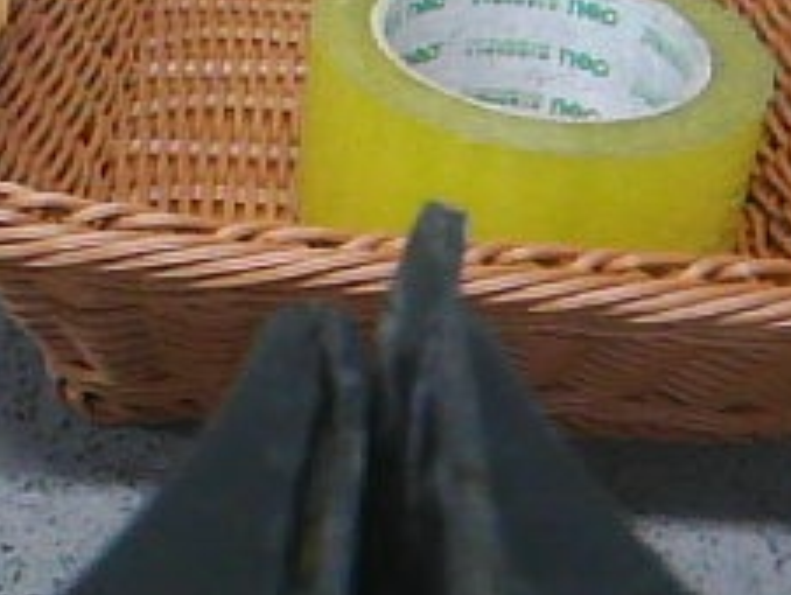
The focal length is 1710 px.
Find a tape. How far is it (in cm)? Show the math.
Pixel: (425, 106)
Opposite edges: (309, 74), (763, 113)
Size in pixels = √((763 − 309)² + (113 − 74)²) = 456 px
Physical size ≈ 10.3 cm
Distance from the camera = focal length × physical size ÷ size in pixels = 1710 × 10.3 ÷ 456 = 38.6 cm
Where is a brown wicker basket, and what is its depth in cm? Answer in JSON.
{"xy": [89, 131], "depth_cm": 43.9}
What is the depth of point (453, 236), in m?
0.131
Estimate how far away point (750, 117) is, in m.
0.383
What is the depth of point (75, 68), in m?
0.443
